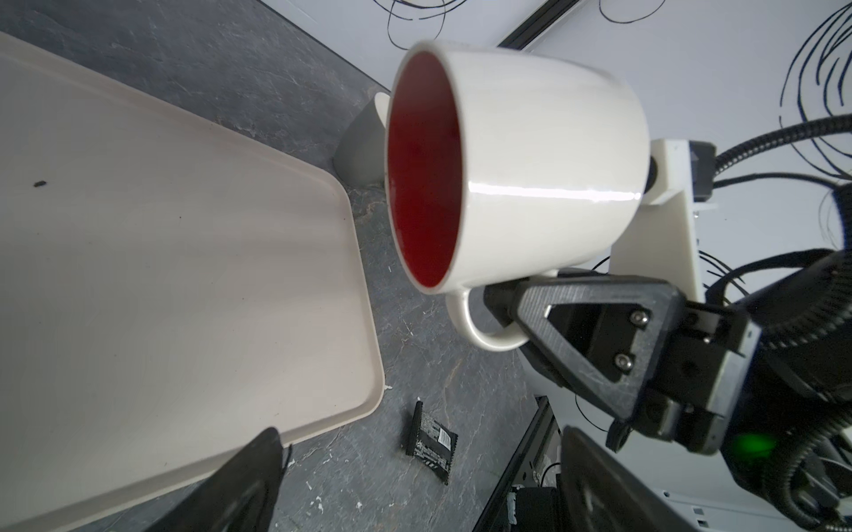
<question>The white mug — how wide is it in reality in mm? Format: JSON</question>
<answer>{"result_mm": 106}</answer>
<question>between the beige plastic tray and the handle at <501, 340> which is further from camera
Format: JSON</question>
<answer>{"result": "beige plastic tray"}</answer>
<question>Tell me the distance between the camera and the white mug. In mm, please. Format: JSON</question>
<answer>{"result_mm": 88}</answer>
